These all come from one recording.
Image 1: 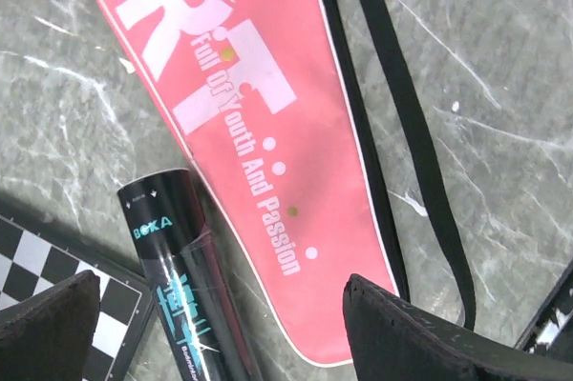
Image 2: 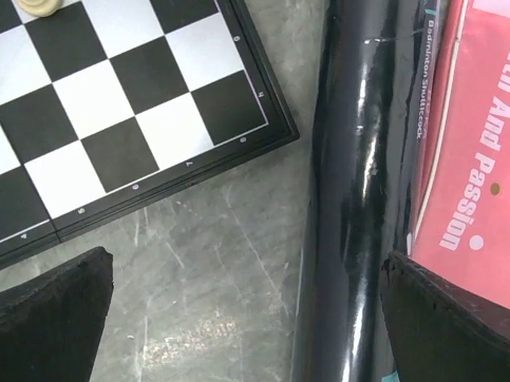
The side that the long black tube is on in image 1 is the left.
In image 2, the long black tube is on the right.
